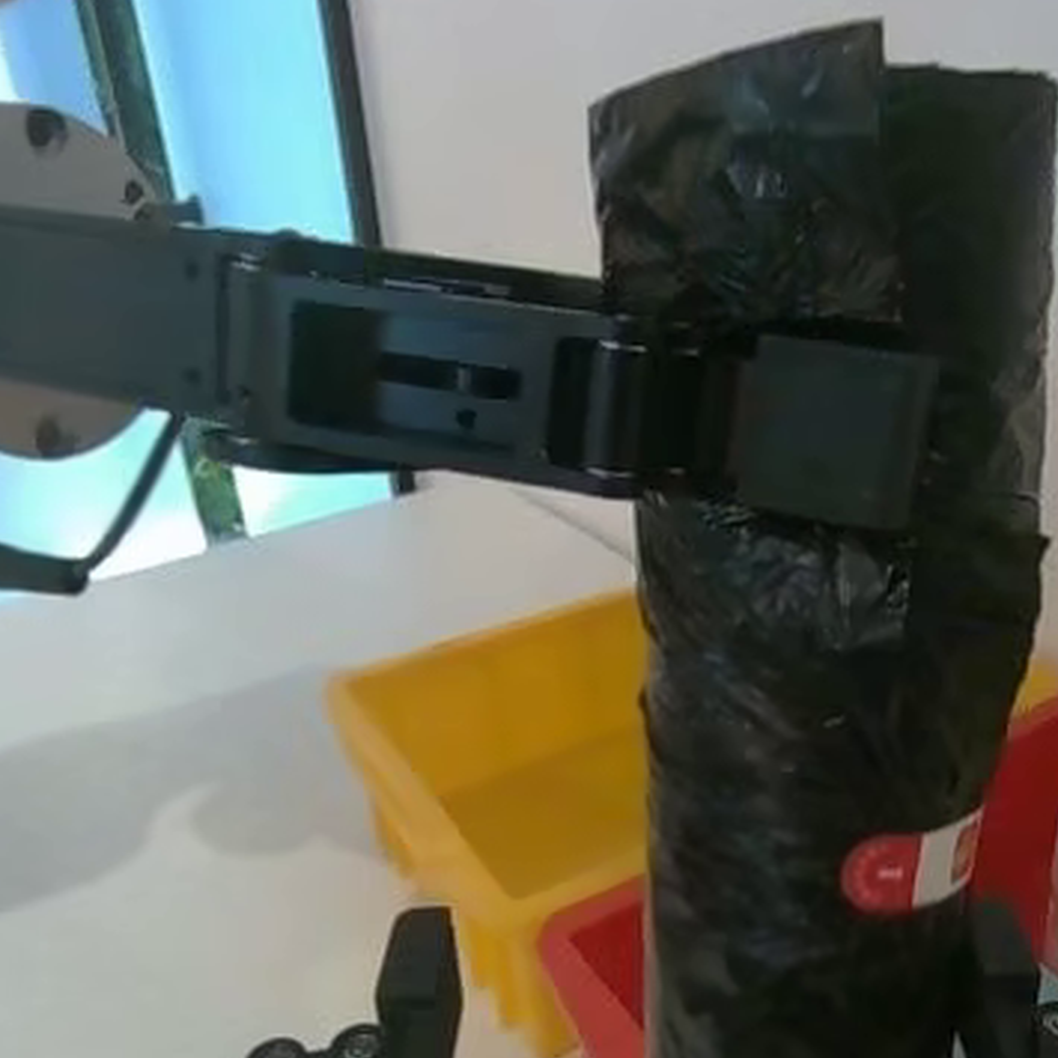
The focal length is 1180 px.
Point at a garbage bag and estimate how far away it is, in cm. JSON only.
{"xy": [791, 183], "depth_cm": 11.8}
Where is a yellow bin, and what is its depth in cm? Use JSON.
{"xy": [493, 743], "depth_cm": 52.1}
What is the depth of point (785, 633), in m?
0.135
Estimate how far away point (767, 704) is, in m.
0.139
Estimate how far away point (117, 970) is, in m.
0.441
